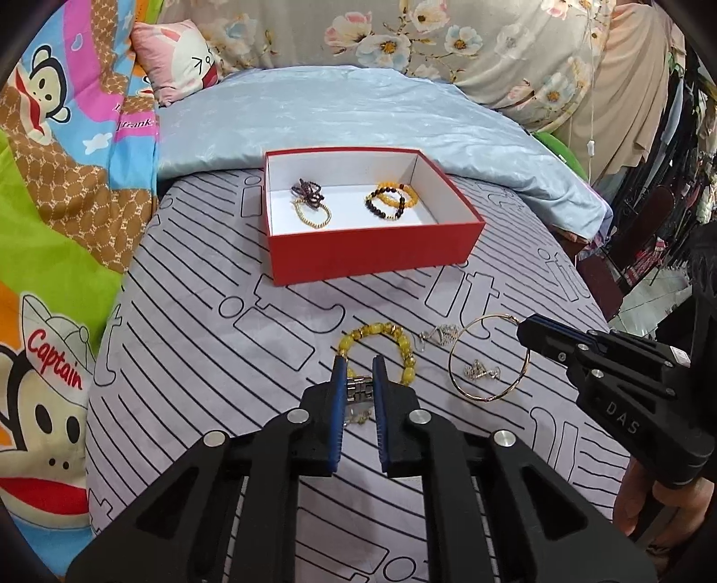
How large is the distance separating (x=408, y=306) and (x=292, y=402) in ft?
0.481

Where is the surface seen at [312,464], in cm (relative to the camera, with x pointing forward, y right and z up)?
(6.5, -1.3, -4.8)

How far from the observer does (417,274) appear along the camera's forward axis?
0.304m

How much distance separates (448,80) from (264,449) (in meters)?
1.389

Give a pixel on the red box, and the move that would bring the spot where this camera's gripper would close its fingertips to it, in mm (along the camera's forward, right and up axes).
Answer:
(372, 258), offset (142, 14, 67)

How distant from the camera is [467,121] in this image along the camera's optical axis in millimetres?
699

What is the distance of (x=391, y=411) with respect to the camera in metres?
0.086

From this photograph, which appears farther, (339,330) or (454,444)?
(339,330)

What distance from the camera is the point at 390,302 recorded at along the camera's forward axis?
276 mm

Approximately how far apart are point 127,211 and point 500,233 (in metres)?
0.587

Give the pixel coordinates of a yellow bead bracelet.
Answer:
(395, 334)

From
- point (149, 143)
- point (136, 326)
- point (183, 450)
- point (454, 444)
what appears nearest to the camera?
point (454, 444)

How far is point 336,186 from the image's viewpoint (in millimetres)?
392

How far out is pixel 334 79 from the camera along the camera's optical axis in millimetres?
792

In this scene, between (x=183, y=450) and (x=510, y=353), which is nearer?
(x=183, y=450)

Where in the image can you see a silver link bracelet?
[359, 389]

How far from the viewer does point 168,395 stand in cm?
18.3

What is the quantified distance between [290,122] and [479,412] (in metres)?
0.562

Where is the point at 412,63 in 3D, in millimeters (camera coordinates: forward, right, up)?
(867, 229, 980)

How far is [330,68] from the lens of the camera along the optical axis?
82.7 centimetres
